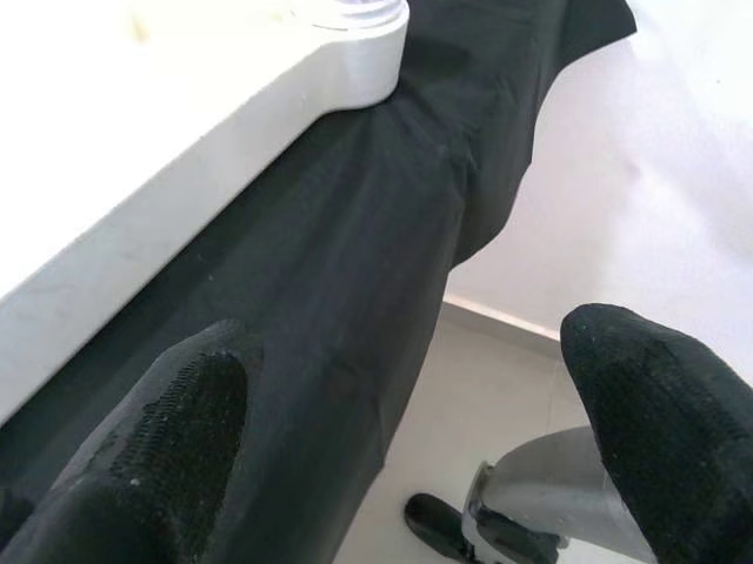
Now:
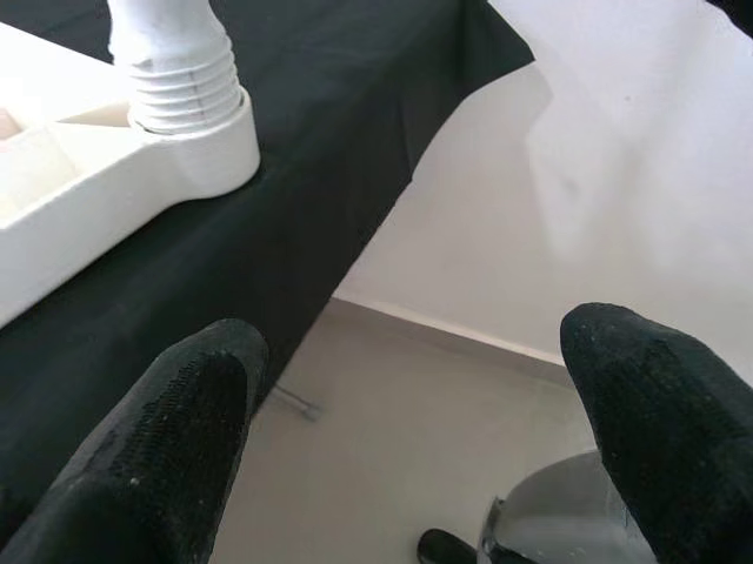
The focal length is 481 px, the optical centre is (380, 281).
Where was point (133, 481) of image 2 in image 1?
on the gripper
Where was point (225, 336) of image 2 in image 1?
on the gripper
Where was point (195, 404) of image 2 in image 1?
on the gripper
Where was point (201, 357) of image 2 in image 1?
on the gripper
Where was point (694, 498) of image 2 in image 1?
on the gripper
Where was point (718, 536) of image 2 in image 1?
on the gripper
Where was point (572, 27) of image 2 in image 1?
out of view
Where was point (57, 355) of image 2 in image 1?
hidden
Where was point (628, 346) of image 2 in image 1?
on the gripper
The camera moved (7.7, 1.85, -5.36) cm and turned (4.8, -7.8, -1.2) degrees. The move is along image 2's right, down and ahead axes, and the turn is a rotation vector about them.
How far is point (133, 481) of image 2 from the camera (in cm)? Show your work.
In image 1: it moves with the camera, so can't triangulate
Depth by eye ≈ 5.9 cm
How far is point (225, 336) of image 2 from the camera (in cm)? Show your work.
In image 1: it moves with the camera, so can't triangulate
Depth by eye ≈ 8.7 cm
